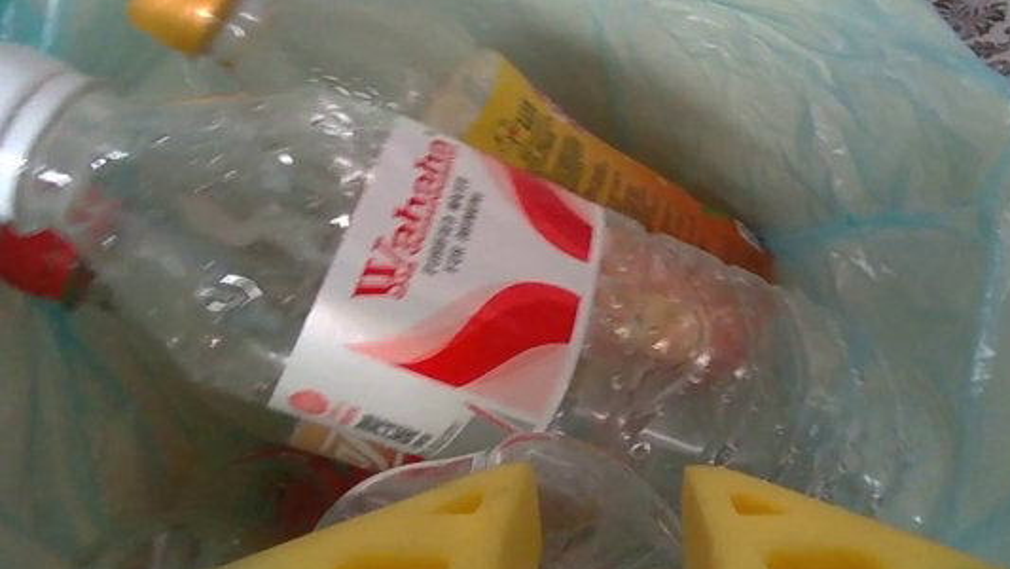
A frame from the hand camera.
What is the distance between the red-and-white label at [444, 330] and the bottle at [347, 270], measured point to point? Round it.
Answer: My estimate is 2 centimeters.
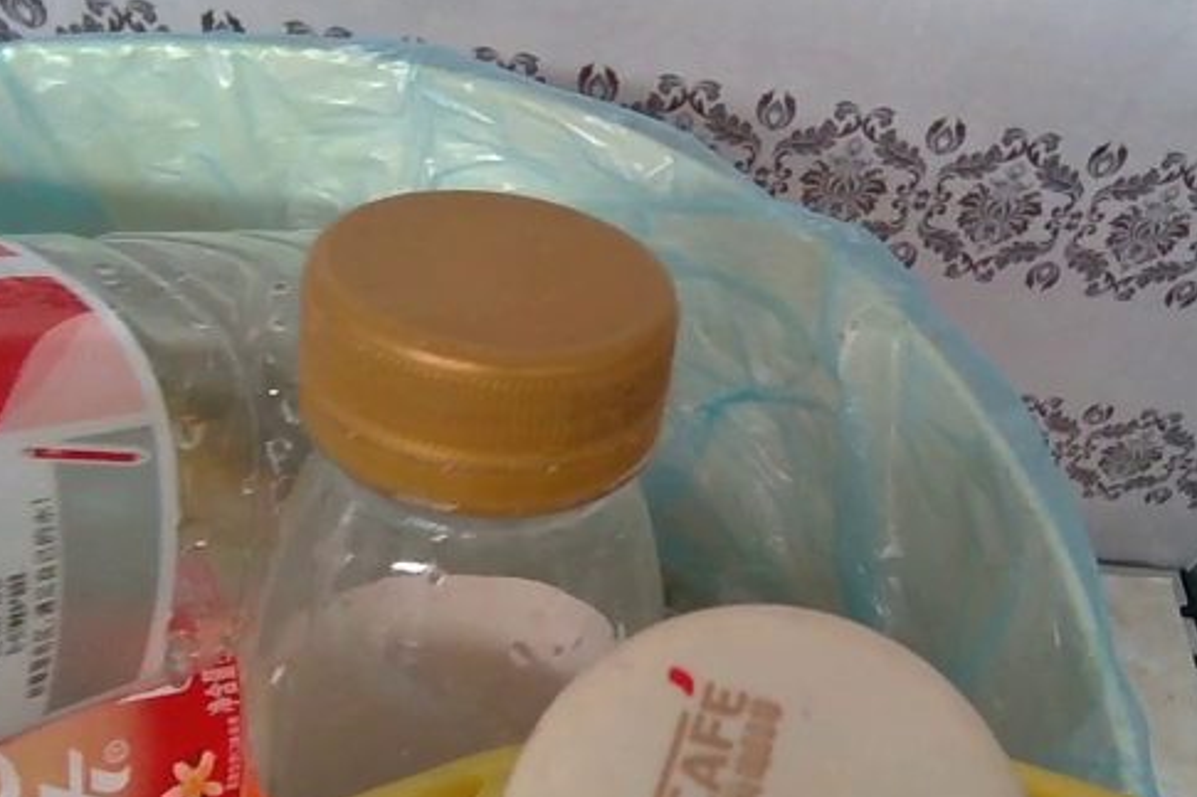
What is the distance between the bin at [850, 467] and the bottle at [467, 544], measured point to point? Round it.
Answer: My estimate is 10 centimeters.
